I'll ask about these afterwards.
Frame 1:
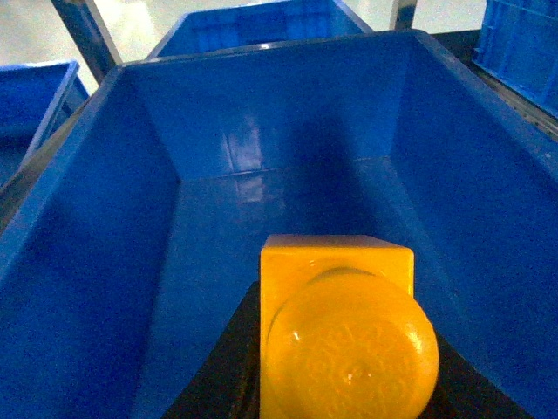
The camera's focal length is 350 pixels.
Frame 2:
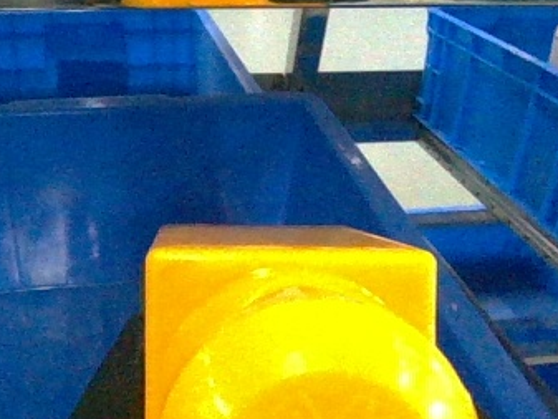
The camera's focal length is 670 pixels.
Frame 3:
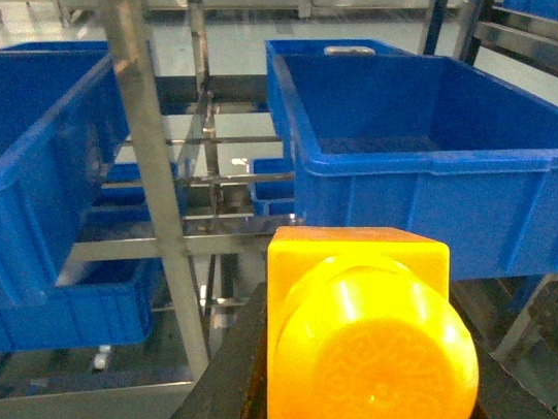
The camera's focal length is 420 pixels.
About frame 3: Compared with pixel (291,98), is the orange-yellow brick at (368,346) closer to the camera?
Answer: Yes
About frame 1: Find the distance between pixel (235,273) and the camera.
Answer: 39.4 centimetres
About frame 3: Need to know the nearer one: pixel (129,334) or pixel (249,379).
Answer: Pixel (249,379)
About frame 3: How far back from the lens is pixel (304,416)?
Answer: 6.2 centimetres
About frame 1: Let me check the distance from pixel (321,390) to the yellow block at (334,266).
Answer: 2.3 centimetres
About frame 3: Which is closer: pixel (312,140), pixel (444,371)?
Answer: Pixel (444,371)
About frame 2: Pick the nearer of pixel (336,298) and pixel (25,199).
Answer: Pixel (336,298)
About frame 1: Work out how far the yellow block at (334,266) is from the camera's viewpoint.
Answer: 7.1 centimetres
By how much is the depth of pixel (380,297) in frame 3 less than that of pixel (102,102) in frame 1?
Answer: 27.8 centimetres
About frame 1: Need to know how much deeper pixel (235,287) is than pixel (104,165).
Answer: 6.5 centimetres
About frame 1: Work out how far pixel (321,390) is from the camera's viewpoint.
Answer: 6.2 centimetres
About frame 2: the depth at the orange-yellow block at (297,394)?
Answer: 6.1 centimetres
